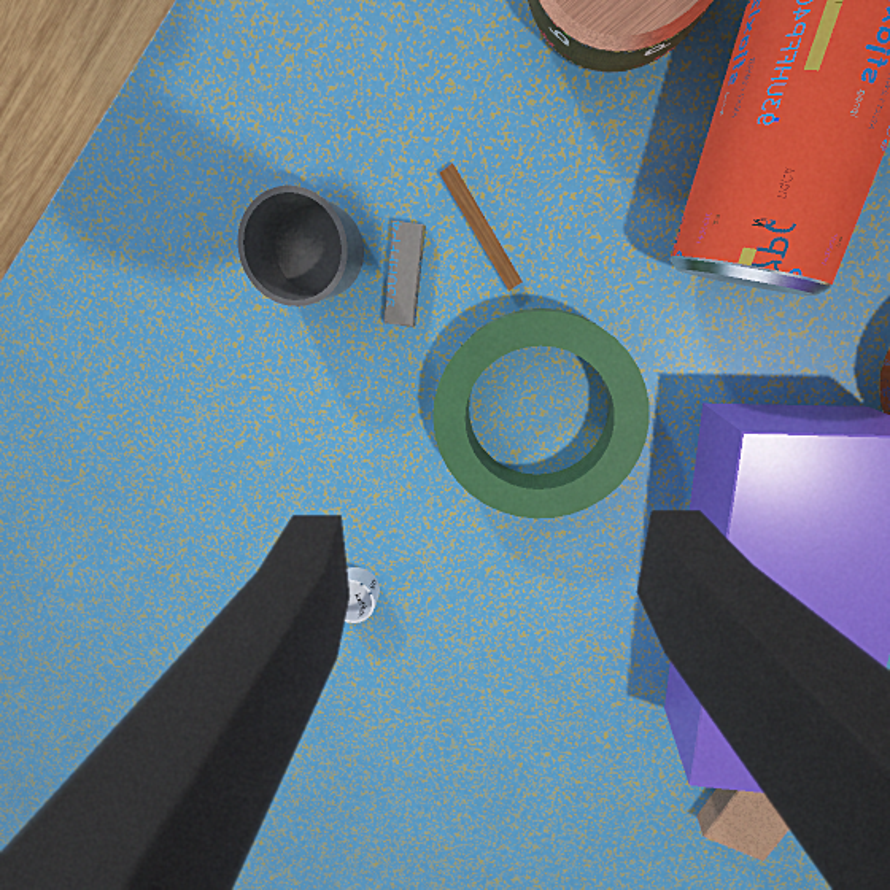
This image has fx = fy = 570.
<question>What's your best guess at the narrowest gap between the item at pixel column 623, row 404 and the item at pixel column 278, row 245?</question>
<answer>65 mm.</answer>
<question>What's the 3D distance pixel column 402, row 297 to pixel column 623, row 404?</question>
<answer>126 mm.</answer>
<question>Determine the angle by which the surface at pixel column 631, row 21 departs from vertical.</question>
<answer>90°.</answer>
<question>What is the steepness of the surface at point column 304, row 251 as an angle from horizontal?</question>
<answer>0°.</answer>
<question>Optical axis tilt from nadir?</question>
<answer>18°.</answer>
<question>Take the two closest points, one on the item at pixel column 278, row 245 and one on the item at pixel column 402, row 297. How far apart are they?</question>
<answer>15 mm.</answer>
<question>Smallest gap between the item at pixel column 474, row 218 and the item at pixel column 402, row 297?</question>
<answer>19 mm.</answer>
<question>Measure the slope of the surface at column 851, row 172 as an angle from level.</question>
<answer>25°.</answer>
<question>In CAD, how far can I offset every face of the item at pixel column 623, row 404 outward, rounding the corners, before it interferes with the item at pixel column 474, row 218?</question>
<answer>11 mm.</answer>
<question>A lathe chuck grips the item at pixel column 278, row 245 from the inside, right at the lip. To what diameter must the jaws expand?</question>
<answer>48 mm.</answer>
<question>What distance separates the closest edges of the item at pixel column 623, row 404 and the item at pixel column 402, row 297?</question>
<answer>27 mm.</answer>
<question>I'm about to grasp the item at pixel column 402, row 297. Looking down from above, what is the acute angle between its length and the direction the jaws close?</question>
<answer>82°.</answer>
